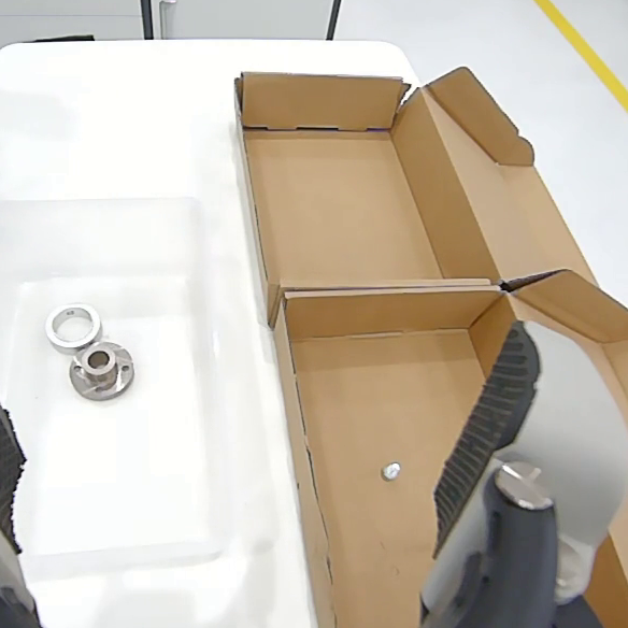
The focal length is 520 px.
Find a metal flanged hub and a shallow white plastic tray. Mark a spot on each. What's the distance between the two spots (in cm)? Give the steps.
Metal flanged hub: at (103, 370), depth ≈ 44.4 cm
Shallow white plastic tray: at (123, 481), depth ≈ 42.4 cm
Difference in the image plane ≈ 9.2 cm
Depth difference = 44.4 − 42.4 = 2.0 cm
Straight-line distance = √(difference in the image plane² + depth difference²) = √(9.2² + 2.0²) = 9.4 cm
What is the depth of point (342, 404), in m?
0.476
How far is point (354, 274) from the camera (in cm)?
55.3
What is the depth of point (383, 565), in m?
0.407
